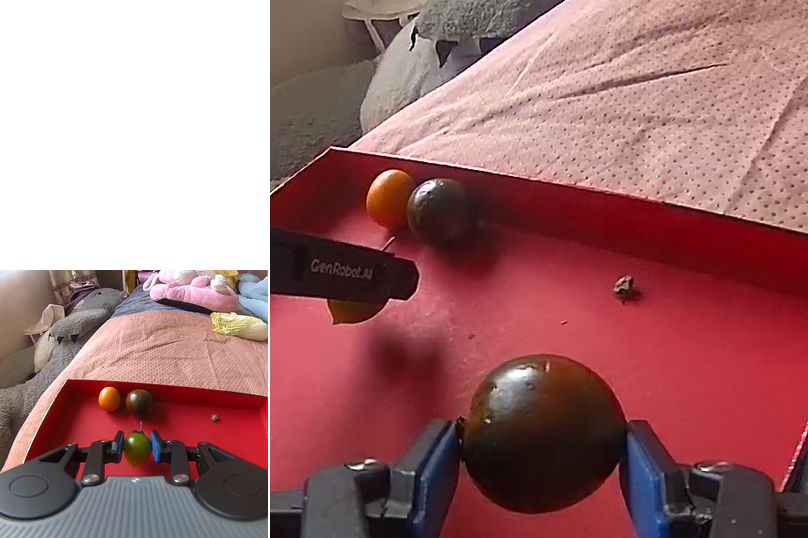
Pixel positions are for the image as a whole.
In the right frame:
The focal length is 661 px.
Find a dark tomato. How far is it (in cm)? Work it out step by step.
Pixel: (544, 432)
Endpoints: (506, 362), (575, 503)
Apparent size = √((575 − 506)² + (503 − 362)²) = 157 px
Real size ≈ 3.2 cm
Depth = focal length × real size / apparent size = 661 × 3.2 / 157 = 13.5 cm
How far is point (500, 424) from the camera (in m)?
0.129
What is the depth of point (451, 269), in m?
0.339
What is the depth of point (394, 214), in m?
0.364
